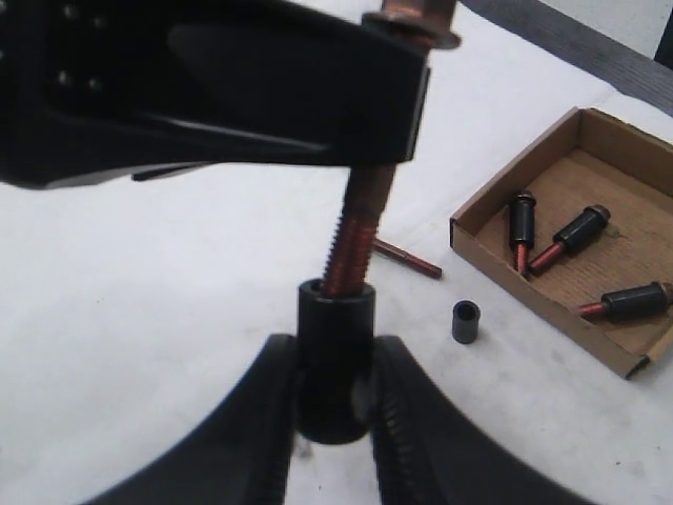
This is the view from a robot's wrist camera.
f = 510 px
Which is the more distant of point (372, 361) and point (403, 240)? -> point (403, 240)
which one is more distant point (76, 181) or point (495, 469) -> point (76, 181)
Let me know the depth of the black sleeve near (337, 317). Round it. -> roughly 0.11 m
Which is closer: point (242, 193), the copper bolt near (358, 236)? -> the copper bolt near (358, 236)
For this photo, is point (190, 237) or point (269, 85) closer to the camera? -> point (269, 85)
Not the pixel distance, the real one: how far is the black sleeve near (337, 317) from point (76, 181)? Round it. -> roughly 0.06 m
In three-dimensional space, how far apart are the copper bolt near (358, 236) and point (242, 193)? Round it. -> roughly 0.38 m
